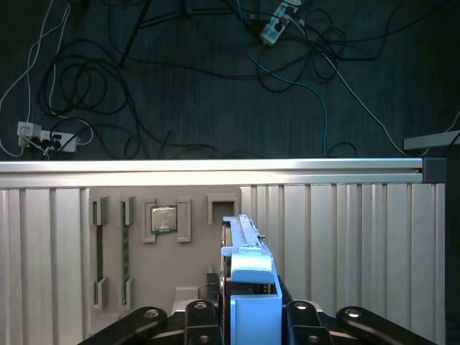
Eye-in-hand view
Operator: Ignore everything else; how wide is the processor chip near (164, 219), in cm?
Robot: Probably around 3.4 cm.
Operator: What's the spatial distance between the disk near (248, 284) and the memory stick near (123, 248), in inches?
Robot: Just about 11.8 in.
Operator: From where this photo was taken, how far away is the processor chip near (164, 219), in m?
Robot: Close to 0.384 m.
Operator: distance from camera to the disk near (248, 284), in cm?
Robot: Maybe 12.1 cm.
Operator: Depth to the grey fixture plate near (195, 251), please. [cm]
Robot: The depth is 39.5 cm.
